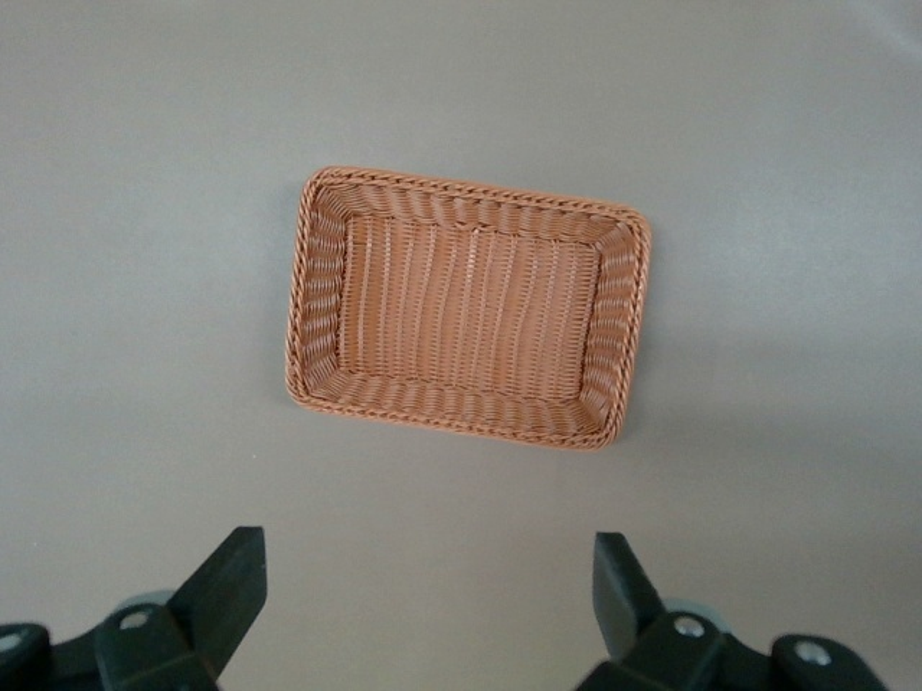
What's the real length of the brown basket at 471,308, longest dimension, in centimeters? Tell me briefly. The longest measurement of the brown basket at 471,308 is around 34 cm.
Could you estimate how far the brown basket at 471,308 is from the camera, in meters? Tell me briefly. From the viewpoint of this photo, the brown basket at 471,308 is 0.61 m away.
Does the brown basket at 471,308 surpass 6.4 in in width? Yes.
